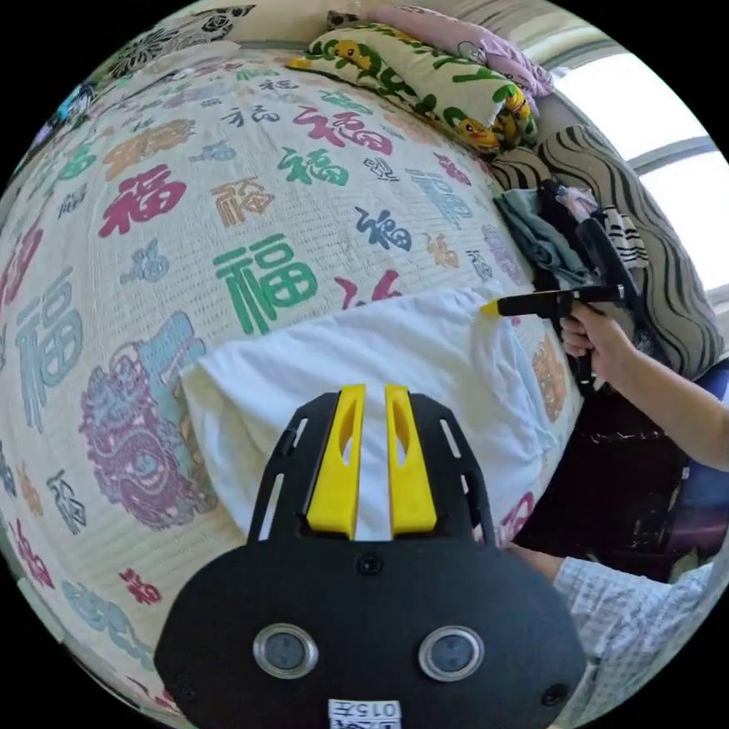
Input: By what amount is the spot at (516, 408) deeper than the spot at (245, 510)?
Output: Around 117 mm
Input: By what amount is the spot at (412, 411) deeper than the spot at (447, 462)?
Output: Around 25 mm
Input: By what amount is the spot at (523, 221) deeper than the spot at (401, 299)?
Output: Around 196 mm
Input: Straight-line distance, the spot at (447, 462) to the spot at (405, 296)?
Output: Around 189 mm
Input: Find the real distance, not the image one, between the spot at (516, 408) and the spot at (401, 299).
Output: Around 196 mm
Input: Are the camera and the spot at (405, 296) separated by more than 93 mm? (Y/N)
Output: Y
